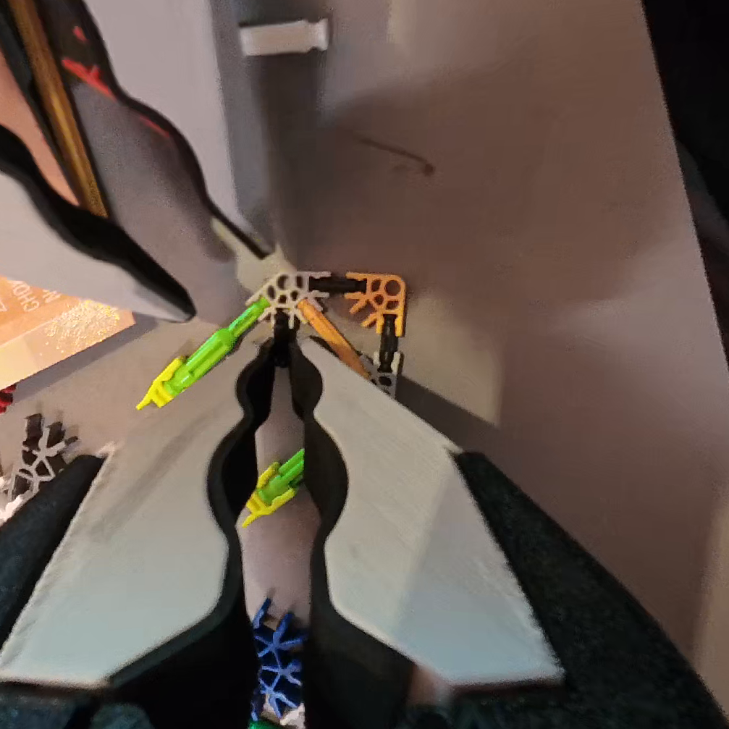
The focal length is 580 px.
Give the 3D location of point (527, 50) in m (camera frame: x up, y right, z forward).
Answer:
(0.067, 0.032, 0.138)

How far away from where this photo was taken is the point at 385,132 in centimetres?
14.3

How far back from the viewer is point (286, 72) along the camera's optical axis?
143 mm

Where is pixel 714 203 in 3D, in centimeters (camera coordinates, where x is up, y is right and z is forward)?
(5.2, 11.1, 21.7)

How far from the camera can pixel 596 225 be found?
0.142 m

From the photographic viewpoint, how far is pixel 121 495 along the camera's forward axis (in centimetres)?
8.2

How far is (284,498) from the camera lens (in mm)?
154

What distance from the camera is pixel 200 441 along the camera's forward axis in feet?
0.311

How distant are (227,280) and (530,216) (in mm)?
75

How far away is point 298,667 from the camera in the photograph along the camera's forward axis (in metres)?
0.162

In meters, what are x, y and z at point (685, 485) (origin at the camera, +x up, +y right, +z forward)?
(-0.030, 0.073, 0.148)

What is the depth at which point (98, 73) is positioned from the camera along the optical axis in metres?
0.142

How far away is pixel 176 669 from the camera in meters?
0.061
